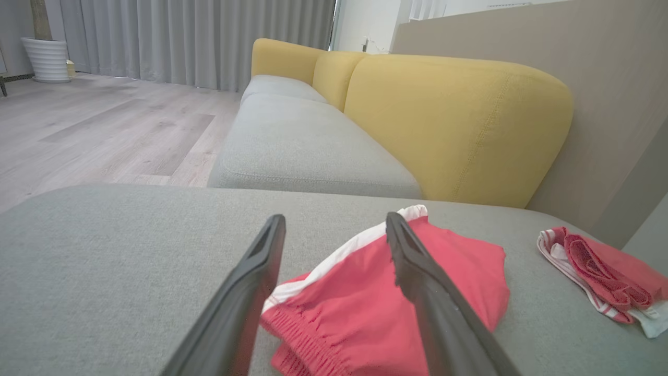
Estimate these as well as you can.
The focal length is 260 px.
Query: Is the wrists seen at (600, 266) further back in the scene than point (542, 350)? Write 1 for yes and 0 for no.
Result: 1
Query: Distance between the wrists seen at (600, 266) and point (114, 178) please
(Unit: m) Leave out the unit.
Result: 1.485
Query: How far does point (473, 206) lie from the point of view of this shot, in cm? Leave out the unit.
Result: 55.6
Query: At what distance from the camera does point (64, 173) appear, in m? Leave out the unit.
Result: 1.014
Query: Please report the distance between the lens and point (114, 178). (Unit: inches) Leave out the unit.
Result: 41.2
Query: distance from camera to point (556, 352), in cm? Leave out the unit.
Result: 24.4
